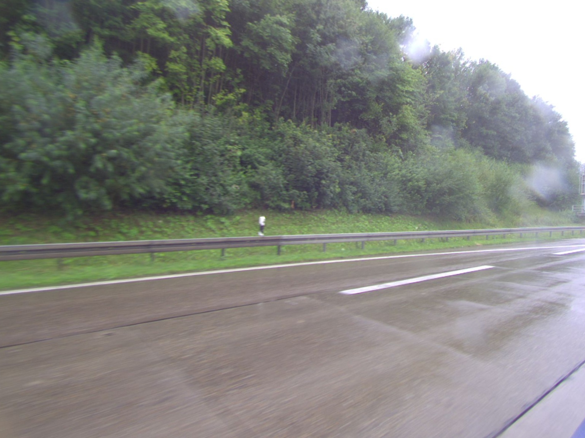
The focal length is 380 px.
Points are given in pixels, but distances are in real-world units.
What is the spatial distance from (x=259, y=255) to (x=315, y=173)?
6.44m

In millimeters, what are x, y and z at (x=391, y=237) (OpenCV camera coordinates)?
(4049, 732, 15140)

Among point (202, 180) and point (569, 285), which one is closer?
point (569, 285)

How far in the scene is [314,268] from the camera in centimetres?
1000

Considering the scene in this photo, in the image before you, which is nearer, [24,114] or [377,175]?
[24,114]

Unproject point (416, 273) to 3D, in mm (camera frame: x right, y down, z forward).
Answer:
(3062, 1306, 9178)

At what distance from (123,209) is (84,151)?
289 centimetres

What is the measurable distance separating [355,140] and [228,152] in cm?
938

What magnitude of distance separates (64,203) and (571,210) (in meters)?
49.4

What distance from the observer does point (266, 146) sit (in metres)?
19.5

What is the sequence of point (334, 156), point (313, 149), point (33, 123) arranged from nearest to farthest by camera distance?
point (33, 123)
point (313, 149)
point (334, 156)

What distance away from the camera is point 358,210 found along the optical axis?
21019 millimetres

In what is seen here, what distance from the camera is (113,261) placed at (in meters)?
11.2

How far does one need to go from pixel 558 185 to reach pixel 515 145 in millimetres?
18332

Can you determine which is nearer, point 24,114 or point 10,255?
point 10,255

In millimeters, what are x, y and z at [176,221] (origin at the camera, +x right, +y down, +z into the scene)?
(-4285, 93, 14274)

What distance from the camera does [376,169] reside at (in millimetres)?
22355

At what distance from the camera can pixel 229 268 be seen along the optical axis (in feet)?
32.9

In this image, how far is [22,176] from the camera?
432 inches

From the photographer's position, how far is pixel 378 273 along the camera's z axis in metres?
9.19

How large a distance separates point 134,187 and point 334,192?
10260mm

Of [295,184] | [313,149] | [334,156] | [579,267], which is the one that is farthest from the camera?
[334,156]

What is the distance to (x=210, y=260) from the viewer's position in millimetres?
10503
